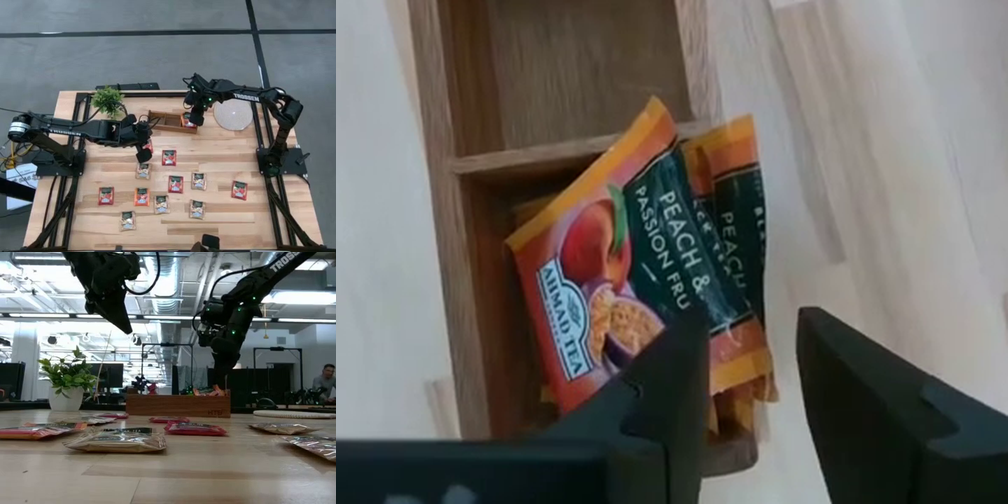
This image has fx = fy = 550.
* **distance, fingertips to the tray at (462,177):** 3.5 in
